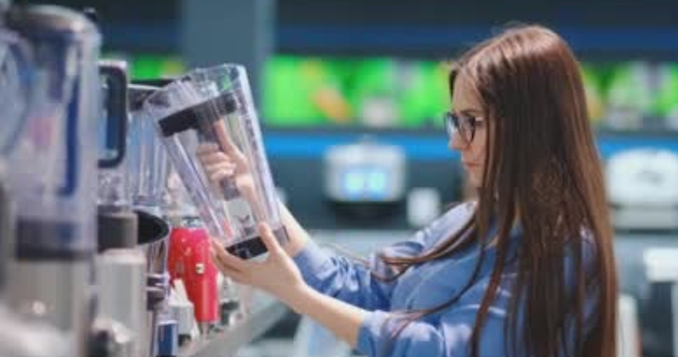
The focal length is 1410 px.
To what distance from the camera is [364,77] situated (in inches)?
526

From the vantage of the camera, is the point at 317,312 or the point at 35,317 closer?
the point at 35,317

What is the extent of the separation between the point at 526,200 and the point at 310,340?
375cm

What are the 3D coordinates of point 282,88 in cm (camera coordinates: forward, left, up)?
(1332, 53, 85)

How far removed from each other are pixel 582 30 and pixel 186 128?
36.8 feet

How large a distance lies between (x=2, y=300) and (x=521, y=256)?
1.27m

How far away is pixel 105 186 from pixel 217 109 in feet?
1.40

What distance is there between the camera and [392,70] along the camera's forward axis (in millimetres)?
13253

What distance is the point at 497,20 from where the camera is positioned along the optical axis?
42.2 ft

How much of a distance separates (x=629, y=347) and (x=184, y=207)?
4336 mm

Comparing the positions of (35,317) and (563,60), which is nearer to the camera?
(35,317)

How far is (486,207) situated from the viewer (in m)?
2.43

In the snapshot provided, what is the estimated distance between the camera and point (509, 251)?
2.41 m

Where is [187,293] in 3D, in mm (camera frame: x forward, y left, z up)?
(2259, 242, -184)

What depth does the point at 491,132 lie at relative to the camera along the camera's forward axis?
2.40 meters

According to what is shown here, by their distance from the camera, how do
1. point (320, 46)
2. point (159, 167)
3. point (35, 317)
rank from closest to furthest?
1. point (35, 317)
2. point (159, 167)
3. point (320, 46)

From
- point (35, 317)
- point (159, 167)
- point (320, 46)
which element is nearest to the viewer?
point (35, 317)

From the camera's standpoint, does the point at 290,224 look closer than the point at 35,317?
No

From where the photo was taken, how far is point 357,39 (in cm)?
1319

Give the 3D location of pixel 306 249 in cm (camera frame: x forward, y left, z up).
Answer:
(268, 6, -13)

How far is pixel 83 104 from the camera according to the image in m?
1.33

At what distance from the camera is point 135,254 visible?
1632 millimetres

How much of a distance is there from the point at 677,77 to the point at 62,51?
12.4 meters
